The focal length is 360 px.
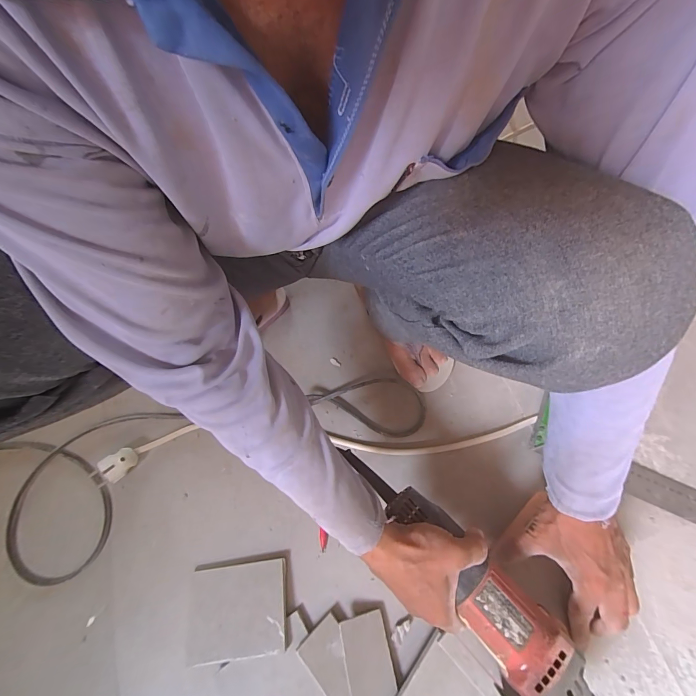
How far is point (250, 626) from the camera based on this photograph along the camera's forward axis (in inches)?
16.22

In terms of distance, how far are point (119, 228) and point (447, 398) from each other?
17.95 inches

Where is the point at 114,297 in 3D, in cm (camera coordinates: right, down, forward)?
(-14.5, -3.2, 22.3)

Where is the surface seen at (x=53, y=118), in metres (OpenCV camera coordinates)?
(-0.124, -0.096, 0.151)

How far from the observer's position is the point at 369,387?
54.6 cm

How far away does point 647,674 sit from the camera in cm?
39.5

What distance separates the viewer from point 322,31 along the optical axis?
0.172 meters

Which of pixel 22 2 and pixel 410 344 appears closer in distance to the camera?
pixel 22 2

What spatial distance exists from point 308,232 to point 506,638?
0.384 meters

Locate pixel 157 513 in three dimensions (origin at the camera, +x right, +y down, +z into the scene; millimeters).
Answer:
(-257, 223, 480)

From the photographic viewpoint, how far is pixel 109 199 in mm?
187

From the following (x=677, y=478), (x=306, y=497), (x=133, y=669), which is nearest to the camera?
(x=306, y=497)

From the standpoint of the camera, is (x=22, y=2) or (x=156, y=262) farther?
(x=156, y=262)

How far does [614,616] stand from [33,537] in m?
0.680

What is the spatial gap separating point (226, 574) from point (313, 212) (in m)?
0.438

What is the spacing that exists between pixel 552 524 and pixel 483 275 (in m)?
0.298

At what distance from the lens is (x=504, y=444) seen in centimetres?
50.8

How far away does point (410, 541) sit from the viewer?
0.316 m

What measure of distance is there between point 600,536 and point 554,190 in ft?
1.087

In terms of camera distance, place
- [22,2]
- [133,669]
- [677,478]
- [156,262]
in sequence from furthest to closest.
1. [677,478]
2. [133,669]
3. [156,262]
4. [22,2]

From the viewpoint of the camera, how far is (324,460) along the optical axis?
1.019 ft

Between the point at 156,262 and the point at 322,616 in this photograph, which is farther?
the point at 322,616

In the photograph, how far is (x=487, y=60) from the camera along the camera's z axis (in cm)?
18.7
